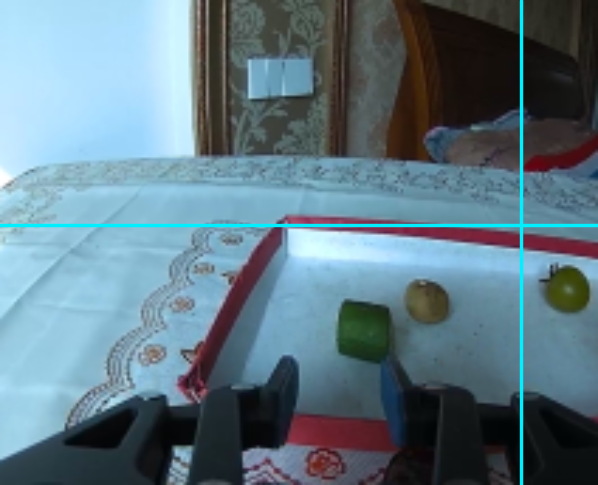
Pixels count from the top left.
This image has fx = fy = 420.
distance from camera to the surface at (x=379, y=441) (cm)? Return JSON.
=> {"estimate_cm": 16.8}
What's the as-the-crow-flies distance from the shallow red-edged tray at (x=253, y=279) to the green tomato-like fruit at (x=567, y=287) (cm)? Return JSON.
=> {"estimate_cm": 21.7}
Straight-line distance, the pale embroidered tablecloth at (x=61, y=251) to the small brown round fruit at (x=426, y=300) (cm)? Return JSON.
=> {"estimate_cm": 32.4}
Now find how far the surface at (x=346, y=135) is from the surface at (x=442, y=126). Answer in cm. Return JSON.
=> {"estimate_cm": 29.3}
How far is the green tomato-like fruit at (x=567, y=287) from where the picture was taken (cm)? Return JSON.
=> {"estimate_cm": 25.3}
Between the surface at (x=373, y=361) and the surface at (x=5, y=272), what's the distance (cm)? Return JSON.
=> {"estimate_cm": 32.9}
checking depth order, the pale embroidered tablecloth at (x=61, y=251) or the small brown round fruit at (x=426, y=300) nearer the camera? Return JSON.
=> {"estimate": "small brown round fruit"}
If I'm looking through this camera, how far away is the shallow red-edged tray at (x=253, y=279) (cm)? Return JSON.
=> {"estimate_cm": 27.1}
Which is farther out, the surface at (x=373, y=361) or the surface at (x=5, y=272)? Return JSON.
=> {"estimate": "surface at (x=5, y=272)"}
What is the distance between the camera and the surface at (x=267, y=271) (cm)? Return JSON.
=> {"estimate_cm": 29.9}
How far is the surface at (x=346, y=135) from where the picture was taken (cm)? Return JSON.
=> {"estimate_cm": 116.3}
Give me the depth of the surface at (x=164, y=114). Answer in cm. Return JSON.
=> {"estimate_cm": 80.8}
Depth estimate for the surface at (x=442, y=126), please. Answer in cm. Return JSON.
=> {"estimate_cm": 117.4}
